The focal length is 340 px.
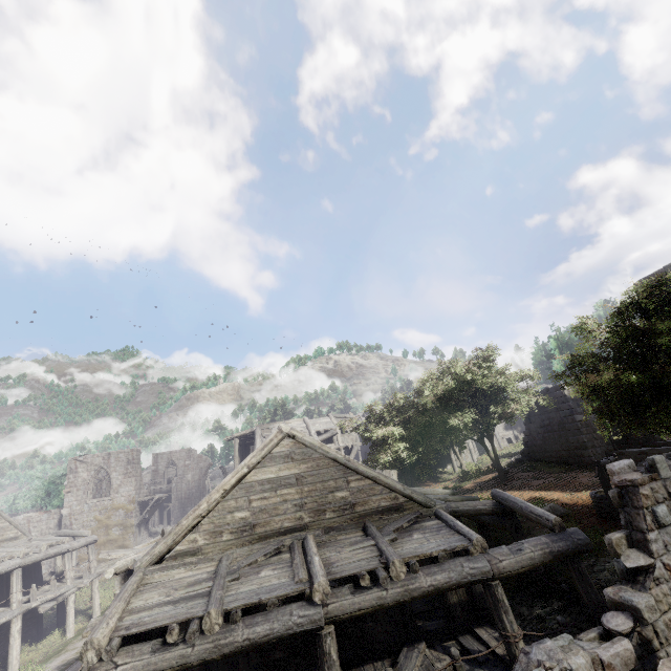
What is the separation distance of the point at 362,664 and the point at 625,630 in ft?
20.0

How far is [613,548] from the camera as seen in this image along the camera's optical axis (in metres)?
7.22

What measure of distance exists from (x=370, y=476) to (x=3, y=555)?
68.8ft

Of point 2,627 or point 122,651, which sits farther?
point 2,627

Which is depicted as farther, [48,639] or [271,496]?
[48,639]

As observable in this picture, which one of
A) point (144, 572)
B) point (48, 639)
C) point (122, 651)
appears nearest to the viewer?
point (122, 651)

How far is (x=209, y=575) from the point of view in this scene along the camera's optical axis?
846 cm

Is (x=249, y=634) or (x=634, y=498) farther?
(x=634, y=498)

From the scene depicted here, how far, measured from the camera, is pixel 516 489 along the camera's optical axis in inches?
716

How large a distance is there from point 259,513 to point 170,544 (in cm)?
245

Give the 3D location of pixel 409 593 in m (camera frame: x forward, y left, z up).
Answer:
(7.63, -1.68, -5.88)

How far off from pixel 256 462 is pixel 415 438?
14.5 meters

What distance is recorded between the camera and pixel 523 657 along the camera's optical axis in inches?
237

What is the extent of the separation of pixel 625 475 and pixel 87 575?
99.6ft

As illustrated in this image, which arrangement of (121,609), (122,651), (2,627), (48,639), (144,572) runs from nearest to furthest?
(122,651), (121,609), (144,572), (2,627), (48,639)

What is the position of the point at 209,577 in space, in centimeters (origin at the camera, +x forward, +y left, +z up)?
(827, 312, -596)

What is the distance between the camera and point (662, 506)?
7.25m

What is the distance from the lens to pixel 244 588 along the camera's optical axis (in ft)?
25.2

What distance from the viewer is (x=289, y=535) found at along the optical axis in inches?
378

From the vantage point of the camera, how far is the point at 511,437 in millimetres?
38031

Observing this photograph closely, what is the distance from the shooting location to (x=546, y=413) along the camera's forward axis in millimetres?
23500

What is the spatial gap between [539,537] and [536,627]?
217cm

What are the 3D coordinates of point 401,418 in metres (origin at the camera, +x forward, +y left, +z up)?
(23.61, -4.61, -5.87)
